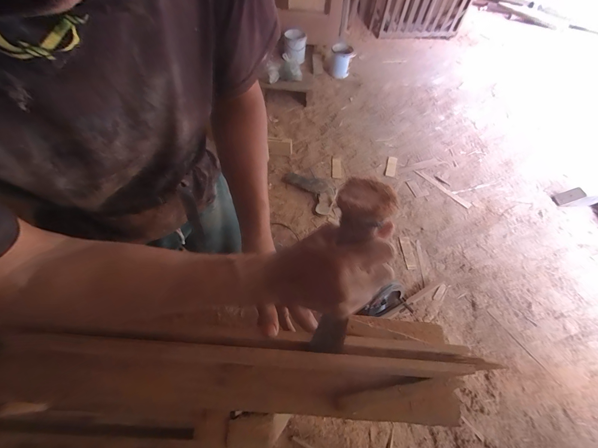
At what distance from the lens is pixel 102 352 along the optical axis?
421mm

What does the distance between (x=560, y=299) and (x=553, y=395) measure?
46.1cm

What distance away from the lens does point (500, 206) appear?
5.046ft

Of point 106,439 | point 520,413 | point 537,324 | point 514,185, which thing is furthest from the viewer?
point 514,185

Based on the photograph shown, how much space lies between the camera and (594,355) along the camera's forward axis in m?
1.085

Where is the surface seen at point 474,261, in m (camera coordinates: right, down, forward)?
(0.919, 0.196, 1.351)

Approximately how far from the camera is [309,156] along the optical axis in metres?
1.653

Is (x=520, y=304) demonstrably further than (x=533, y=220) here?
No

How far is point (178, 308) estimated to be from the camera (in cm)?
24.7

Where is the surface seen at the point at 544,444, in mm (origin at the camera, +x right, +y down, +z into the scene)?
(906, 815, 953)

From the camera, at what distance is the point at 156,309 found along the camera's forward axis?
0.799 ft

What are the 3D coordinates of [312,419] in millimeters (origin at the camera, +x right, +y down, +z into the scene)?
(43, 644, 852)

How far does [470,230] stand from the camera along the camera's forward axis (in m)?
1.469

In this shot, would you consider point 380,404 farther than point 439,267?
No

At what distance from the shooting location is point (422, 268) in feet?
4.506

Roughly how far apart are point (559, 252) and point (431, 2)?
209.1 cm

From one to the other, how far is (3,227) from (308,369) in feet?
1.351

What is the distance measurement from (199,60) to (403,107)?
2087 millimetres

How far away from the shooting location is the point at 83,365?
16.08 inches

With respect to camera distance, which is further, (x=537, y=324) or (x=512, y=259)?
(x=512, y=259)

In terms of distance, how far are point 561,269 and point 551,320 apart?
307 mm

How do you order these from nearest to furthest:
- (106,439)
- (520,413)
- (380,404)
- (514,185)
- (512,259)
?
(380,404)
(106,439)
(520,413)
(512,259)
(514,185)

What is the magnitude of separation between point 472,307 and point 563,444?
0.518 metres
